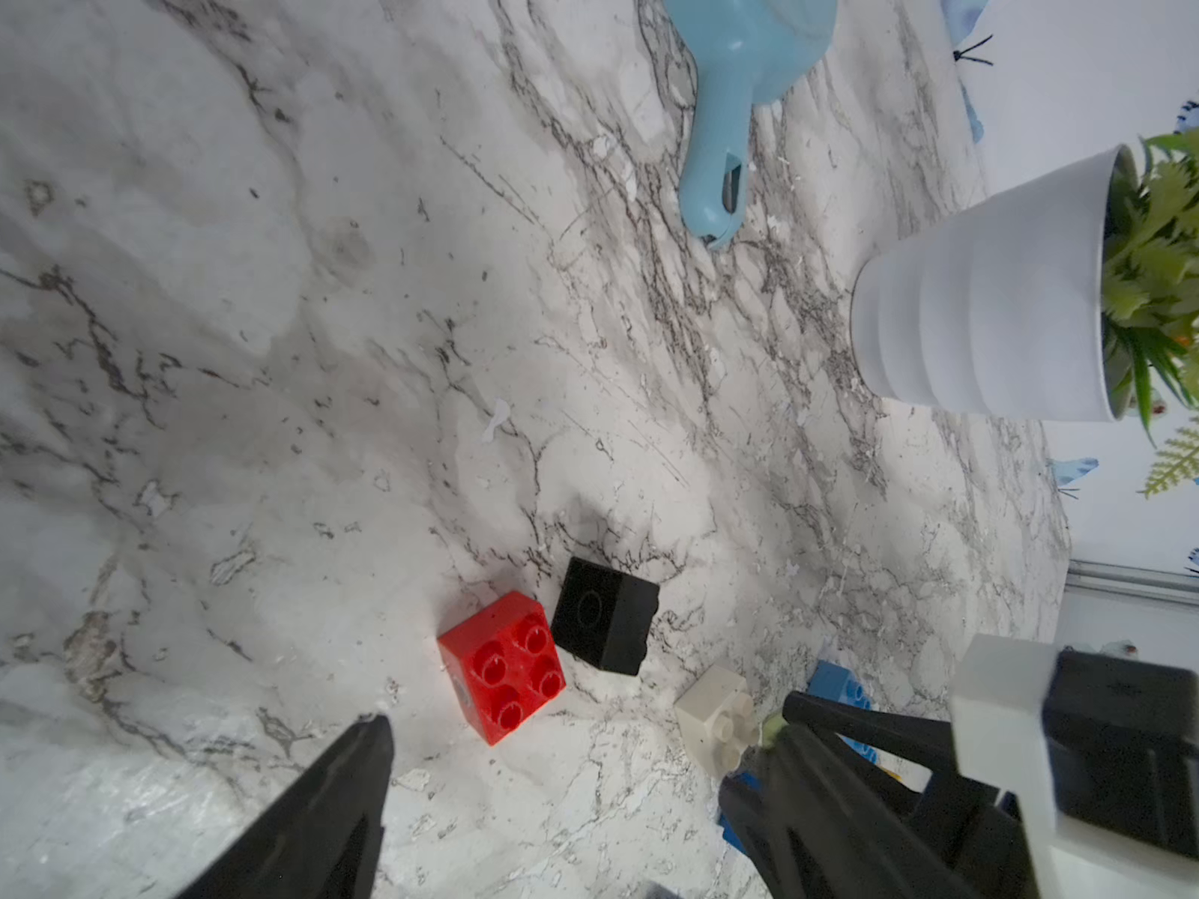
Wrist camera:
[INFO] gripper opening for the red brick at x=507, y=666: 0.034 m
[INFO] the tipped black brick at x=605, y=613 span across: 0.037 m
